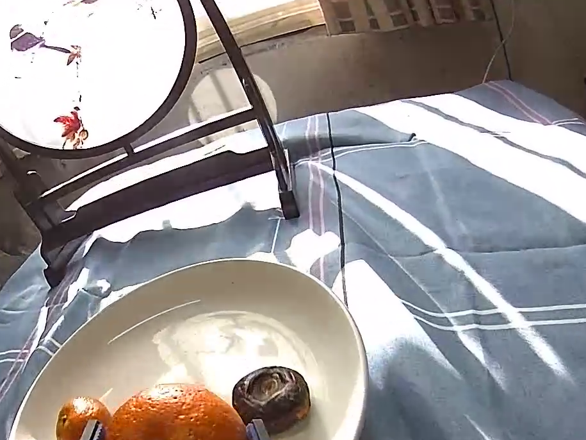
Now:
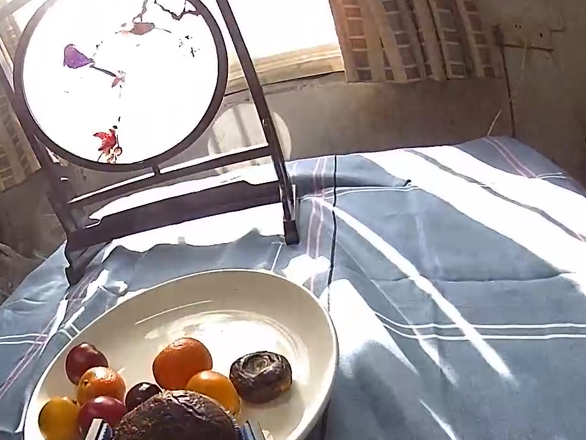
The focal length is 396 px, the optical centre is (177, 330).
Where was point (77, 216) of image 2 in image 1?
[51, 211]
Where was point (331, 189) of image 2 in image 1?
[328, 151]
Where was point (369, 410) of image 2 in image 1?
[407, 434]
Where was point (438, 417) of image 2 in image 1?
[489, 438]
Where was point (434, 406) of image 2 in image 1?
[484, 423]
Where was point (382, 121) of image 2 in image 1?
[371, 74]
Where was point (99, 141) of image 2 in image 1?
[62, 126]
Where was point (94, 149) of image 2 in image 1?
[57, 135]
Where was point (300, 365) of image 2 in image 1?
[318, 382]
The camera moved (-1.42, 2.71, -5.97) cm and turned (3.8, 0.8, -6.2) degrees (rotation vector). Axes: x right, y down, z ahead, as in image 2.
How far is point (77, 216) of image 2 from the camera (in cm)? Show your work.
Match in image 1: (51, 211)
Lens distortion: too large to triangulate
Depth ≈ 63.1 cm
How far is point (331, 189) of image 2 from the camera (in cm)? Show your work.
Match in image 1: (328, 151)
Lens distortion: too large to triangulate
Depth ≈ 54.8 cm
